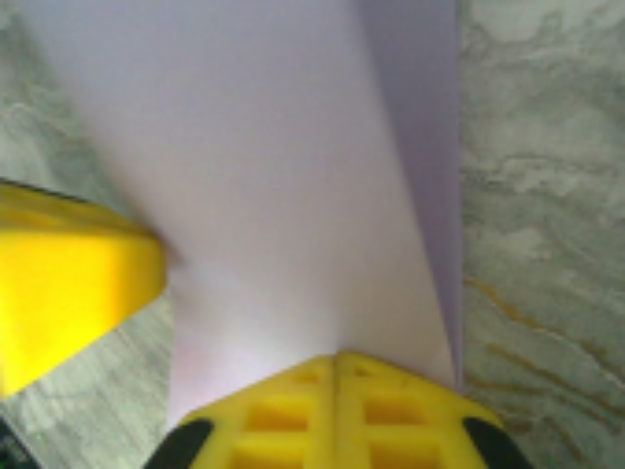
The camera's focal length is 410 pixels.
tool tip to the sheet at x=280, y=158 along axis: 17 mm.
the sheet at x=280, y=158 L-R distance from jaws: Left: 12 mm.
